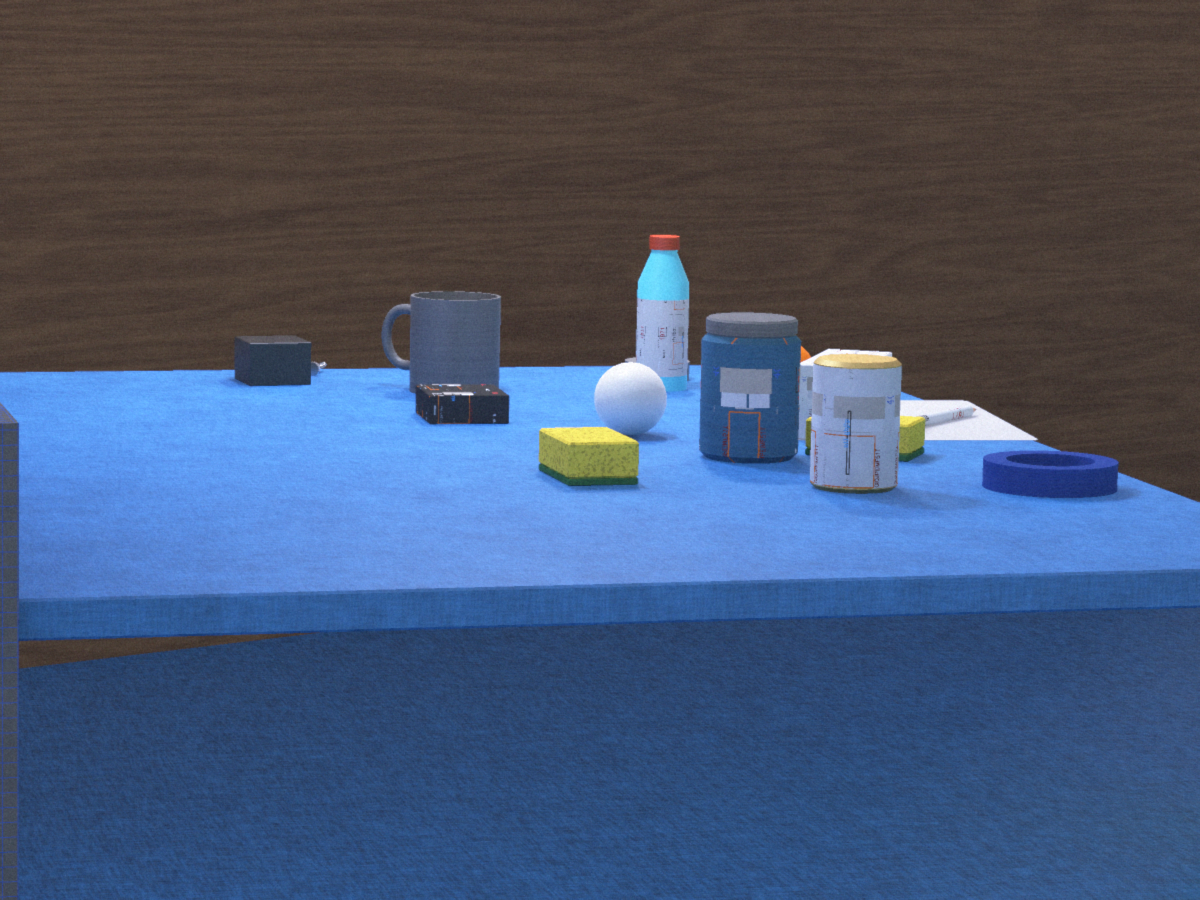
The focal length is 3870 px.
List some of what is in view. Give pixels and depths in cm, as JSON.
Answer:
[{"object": "ball", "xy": [630, 398], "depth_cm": 351.9}]

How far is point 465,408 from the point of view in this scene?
3.60 meters

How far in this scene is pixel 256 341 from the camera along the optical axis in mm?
3865

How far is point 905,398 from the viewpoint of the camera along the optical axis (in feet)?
12.70

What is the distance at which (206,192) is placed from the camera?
270.39 inches

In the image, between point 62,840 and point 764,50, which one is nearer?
point 62,840

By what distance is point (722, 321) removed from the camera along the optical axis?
3.38 metres

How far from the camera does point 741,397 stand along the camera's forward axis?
11.078 feet

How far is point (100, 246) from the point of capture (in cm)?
674.5

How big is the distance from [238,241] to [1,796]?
4.31 m

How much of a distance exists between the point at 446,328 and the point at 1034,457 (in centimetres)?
72.0

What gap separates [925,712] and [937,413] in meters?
2.91

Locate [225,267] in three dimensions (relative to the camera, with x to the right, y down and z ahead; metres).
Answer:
(-0.669, -0.326, 6.912)

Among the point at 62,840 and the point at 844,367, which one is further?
the point at 62,840

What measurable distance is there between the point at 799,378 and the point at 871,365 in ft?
0.67

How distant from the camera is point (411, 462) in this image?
10.996 ft

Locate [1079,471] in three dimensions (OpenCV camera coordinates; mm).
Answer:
(400, 18, 3226)
